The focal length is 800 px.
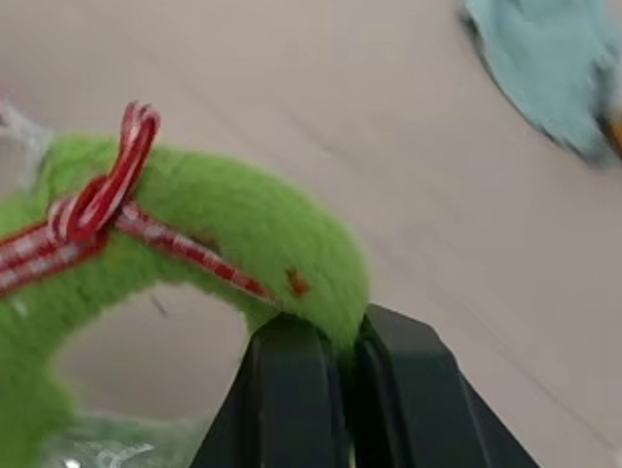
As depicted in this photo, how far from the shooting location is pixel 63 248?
0.280ft

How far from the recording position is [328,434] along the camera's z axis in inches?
2.70

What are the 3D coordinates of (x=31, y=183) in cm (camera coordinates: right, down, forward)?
(-3.2, -0.6, 8.8)

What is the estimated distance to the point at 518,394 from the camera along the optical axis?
32.1 centimetres

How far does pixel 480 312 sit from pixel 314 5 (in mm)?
176

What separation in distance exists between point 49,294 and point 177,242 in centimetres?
1.6

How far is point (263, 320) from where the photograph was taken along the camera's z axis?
0.089 meters

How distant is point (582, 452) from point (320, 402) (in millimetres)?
283

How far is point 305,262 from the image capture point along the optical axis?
8.5 centimetres

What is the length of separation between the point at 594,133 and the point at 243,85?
22.0 cm

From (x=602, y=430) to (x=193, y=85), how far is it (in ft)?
0.731

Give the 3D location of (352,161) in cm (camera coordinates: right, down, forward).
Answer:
(1.7, -3.1, 34.7)

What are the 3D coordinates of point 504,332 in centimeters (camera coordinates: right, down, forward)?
(8.0, 4.1, 33.7)

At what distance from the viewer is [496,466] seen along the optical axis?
0.068 metres

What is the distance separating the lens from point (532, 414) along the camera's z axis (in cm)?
32.1

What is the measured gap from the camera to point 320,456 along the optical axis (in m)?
0.066

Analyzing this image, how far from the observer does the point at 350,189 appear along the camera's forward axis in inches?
13.26
